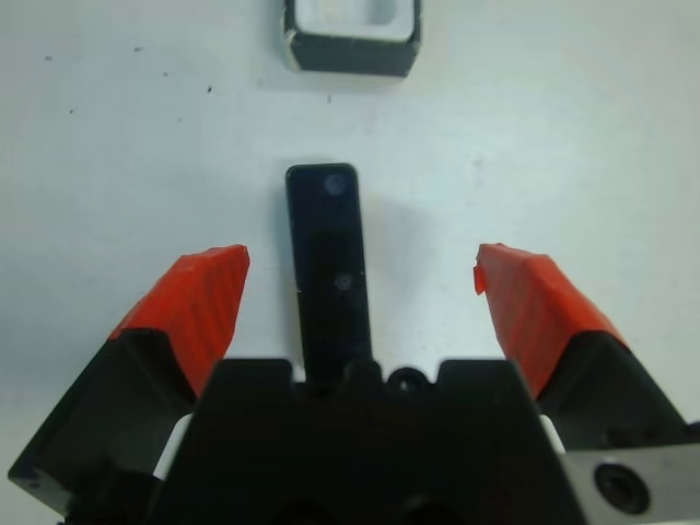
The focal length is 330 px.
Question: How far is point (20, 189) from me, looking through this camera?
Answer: Approximately 12.5 centimetres

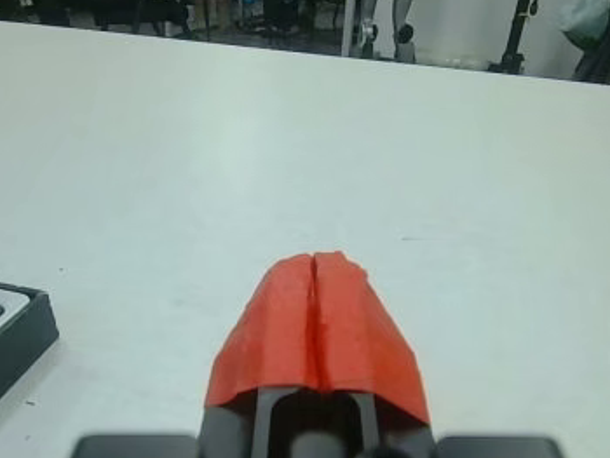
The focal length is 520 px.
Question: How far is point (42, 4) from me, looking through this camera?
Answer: Approximately 224.3 centimetres

